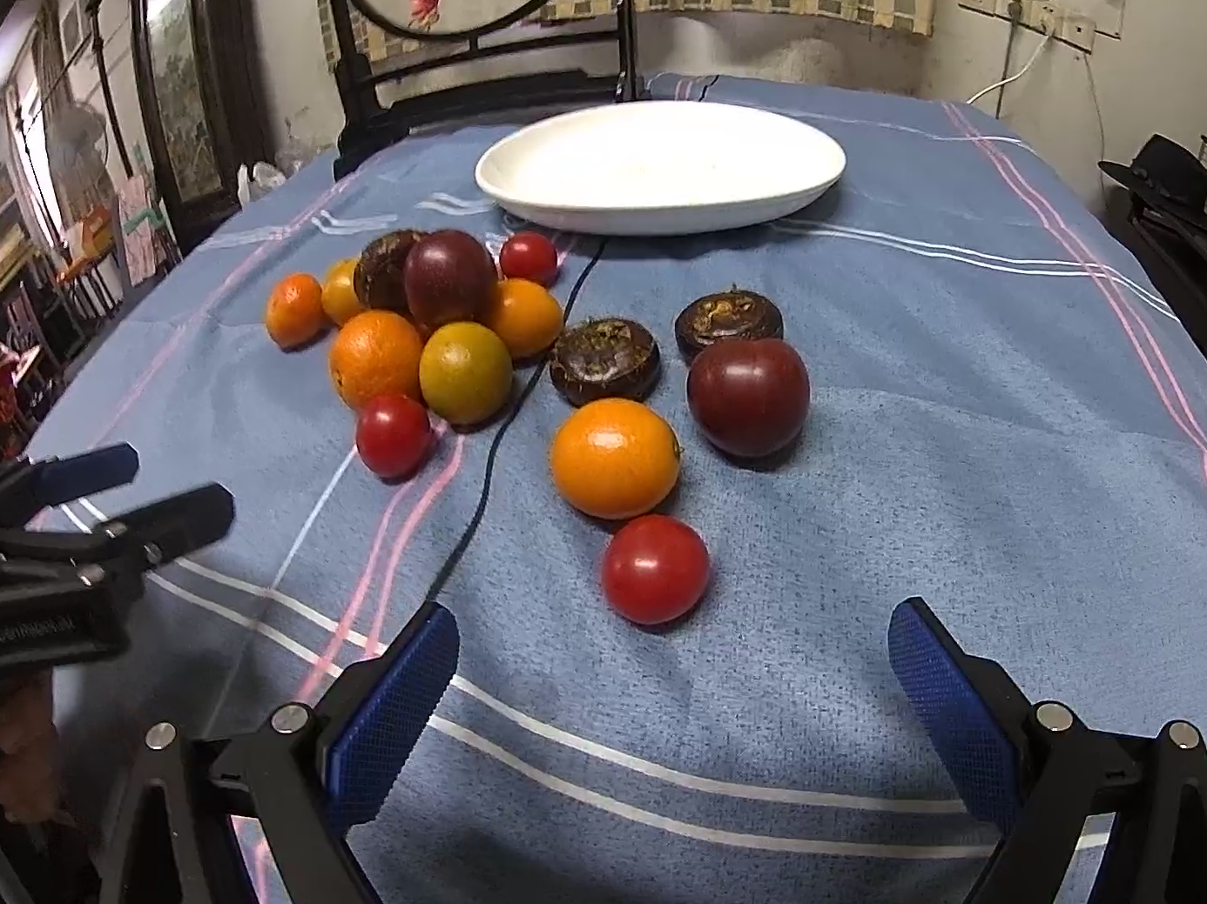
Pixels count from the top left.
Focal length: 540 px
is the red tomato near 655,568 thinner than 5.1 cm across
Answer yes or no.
yes
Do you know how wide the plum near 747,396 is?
approx. 4.0 cm
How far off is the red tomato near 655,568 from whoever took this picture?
approx. 13.7 cm
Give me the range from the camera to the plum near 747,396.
approx. 16.5 cm
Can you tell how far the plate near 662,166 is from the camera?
approx. 36.9 cm
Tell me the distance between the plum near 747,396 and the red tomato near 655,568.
approx. 6.2 cm
